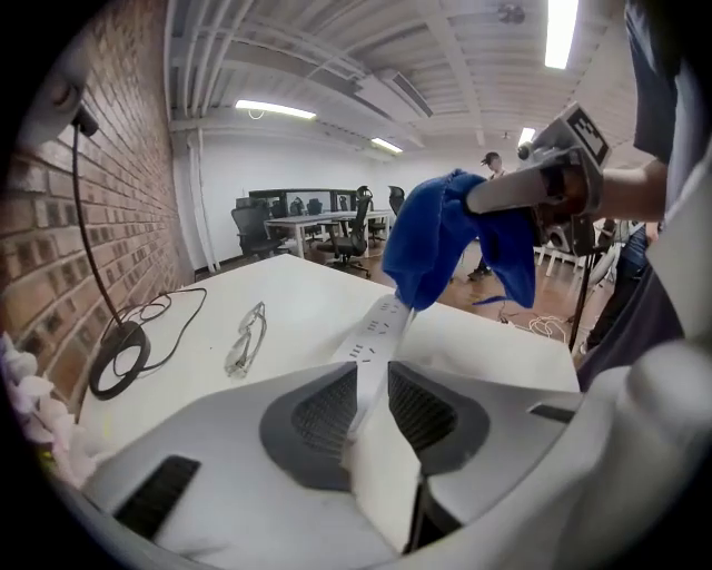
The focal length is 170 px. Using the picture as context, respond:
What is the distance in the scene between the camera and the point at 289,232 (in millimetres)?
2956

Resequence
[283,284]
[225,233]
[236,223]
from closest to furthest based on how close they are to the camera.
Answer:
[283,284], [236,223], [225,233]

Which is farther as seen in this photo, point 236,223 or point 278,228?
point 278,228

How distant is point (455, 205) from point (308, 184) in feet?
14.367

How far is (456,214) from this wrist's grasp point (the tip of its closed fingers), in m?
0.134

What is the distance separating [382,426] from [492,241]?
193 mm

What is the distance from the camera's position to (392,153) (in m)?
4.287

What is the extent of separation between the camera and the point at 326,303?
0.979ft

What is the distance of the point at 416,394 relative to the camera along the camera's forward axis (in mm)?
74

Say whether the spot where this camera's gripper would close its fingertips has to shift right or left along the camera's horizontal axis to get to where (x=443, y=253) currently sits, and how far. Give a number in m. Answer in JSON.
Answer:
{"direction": "right", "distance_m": 0.070}

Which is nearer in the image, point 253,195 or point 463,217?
point 463,217

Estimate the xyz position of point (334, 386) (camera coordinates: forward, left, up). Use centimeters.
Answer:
(8.0, 1.9, -6.0)

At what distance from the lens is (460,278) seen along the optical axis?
7.103 ft

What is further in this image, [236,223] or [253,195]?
[253,195]

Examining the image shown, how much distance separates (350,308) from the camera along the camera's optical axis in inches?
11.20

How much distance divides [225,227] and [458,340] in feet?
12.554

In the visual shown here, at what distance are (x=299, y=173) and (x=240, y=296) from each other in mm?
4132

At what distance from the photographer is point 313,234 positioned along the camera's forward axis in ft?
11.993

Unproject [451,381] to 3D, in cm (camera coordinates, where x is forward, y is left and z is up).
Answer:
(7.1, -4.1, -5.2)

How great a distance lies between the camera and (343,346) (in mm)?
169

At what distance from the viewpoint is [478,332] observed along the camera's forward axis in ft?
0.722

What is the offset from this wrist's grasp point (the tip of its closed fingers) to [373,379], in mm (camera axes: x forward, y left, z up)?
(25, 5, -38)

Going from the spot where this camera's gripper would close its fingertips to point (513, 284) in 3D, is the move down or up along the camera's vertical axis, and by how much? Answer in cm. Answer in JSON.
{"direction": "up", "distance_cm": 4.6}

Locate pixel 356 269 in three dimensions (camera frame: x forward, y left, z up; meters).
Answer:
(2.387, 0.189, 0.100)

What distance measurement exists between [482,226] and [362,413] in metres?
0.184

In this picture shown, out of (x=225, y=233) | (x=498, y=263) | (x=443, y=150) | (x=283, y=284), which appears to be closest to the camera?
(x=498, y=263)

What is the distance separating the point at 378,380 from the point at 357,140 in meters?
5.013
